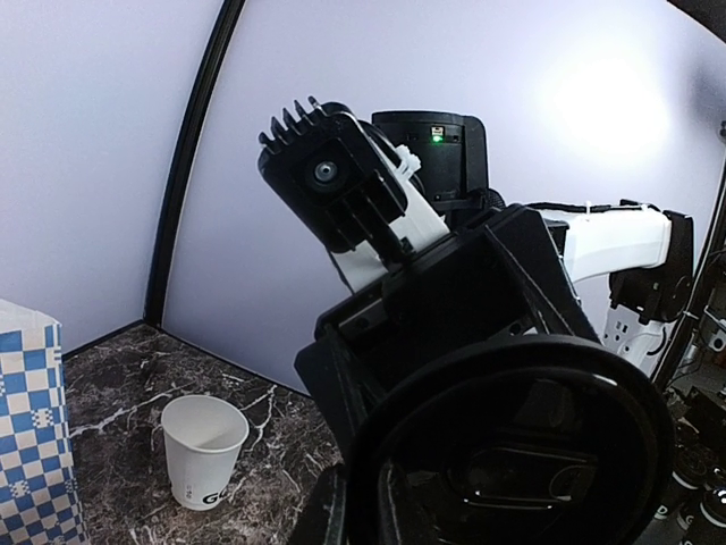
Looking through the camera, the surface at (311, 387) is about 144 millimeters away.
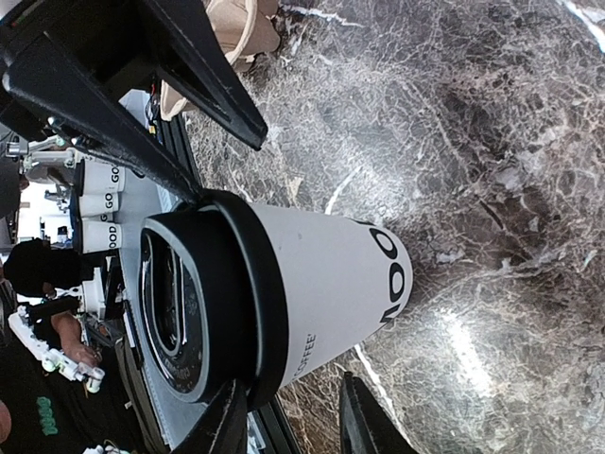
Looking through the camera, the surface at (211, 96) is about 114 millimeters away.
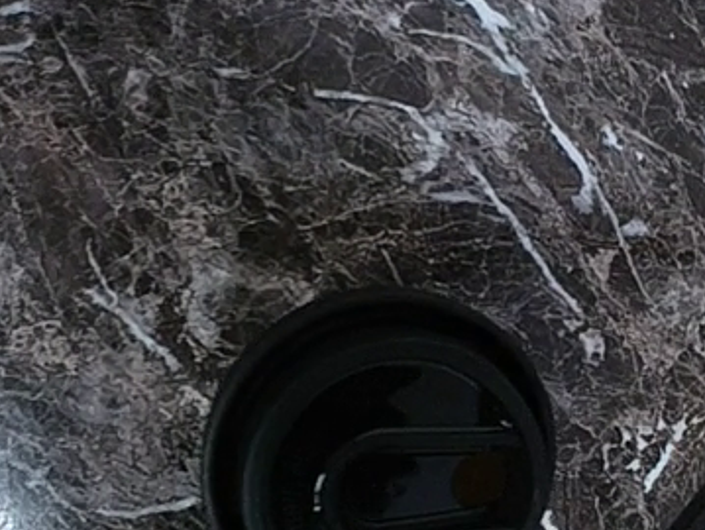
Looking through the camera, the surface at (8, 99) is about 241 millimeters away.
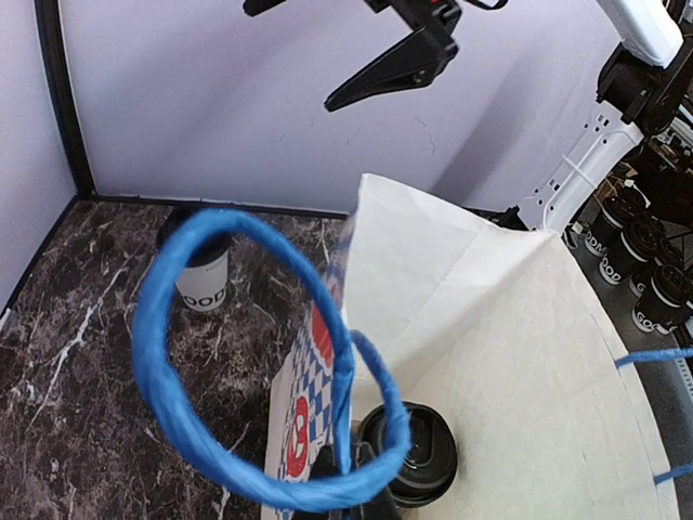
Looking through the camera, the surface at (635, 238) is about 543 millimeters away.
